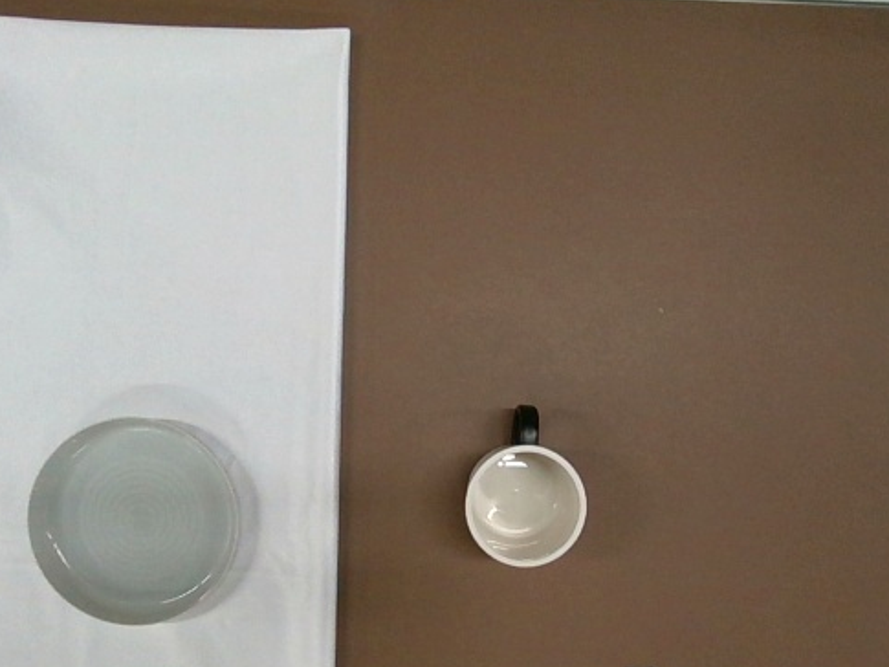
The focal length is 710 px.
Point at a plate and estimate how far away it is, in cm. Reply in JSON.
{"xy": [132, 504], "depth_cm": 62.4}
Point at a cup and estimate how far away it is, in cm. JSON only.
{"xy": [526, 495], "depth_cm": 63.0}
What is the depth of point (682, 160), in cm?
62.6
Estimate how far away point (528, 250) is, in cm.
62.8
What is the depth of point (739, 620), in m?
0.640
